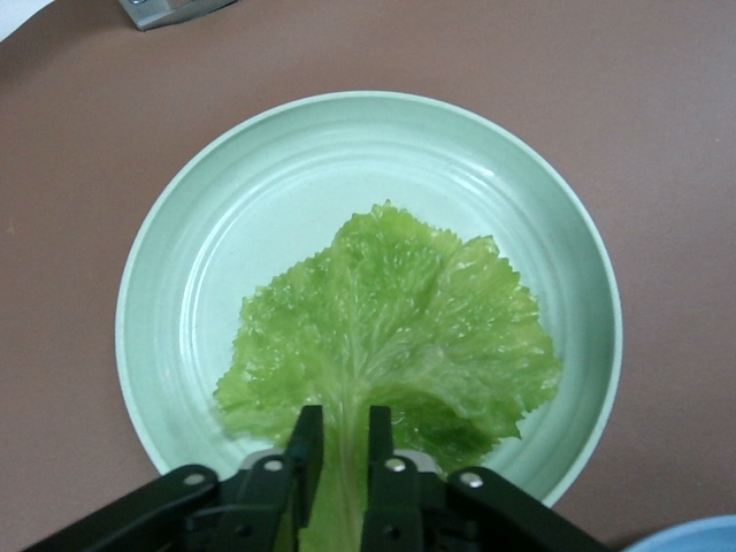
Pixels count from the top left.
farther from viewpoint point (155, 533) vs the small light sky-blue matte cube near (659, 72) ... No small light sky-blue matte cube in view
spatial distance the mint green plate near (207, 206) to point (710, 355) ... 9.1 inches
